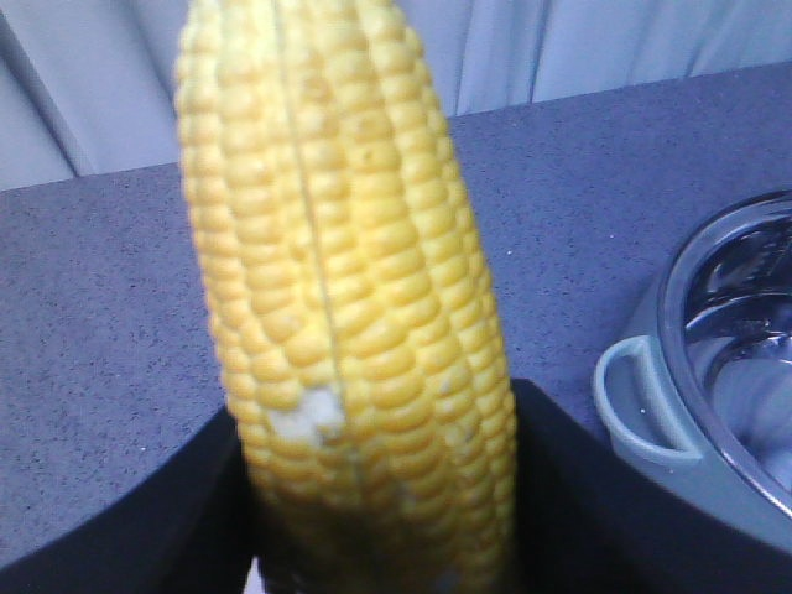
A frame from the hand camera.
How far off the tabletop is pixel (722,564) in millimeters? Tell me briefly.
Pixel (722,564) is 356mm above the tabletop.
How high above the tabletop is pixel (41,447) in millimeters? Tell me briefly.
Pixel (41,447) is 0mm above the tabletop.
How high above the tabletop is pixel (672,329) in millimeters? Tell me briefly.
Measured up from the tabletop, pixel (672,329) is at 123mm.
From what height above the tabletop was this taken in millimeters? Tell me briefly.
The lens's height over the tabletop is 424mm.
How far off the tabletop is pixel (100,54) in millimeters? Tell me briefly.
Measured up from the tabletop, pixel (100,54) is at 126mm.
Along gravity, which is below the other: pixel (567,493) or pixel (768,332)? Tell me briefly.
Of pixel (567,493) and pixel (768,332), pixel (768,332) is lower.
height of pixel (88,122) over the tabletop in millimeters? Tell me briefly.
Pixel (88,122) is 62mm above the tabletop.
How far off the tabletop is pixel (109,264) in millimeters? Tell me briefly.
Pixel (109,264) is 0mm above the tabletop.
